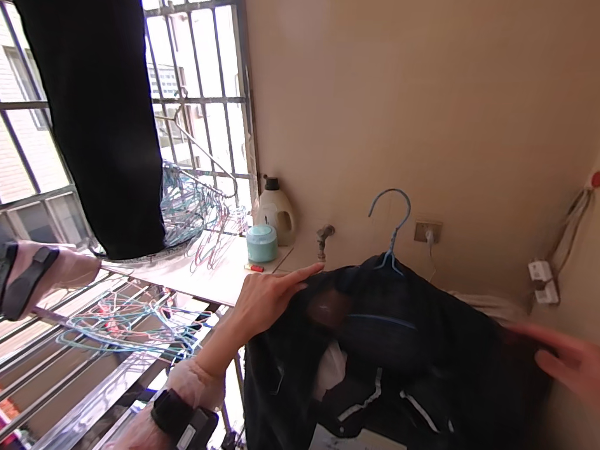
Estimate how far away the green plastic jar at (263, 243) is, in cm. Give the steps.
Edge pixels: (261, 224), (261, 263)
Real span ≈ 15.2 cm
Span in pixels = 263 − 224 = 39 px
Focal length ≈ 270 px
Depth = focal length × real span ÷ span in pixels = 270 × 15.2 ÷ 39 = 105.2 cm
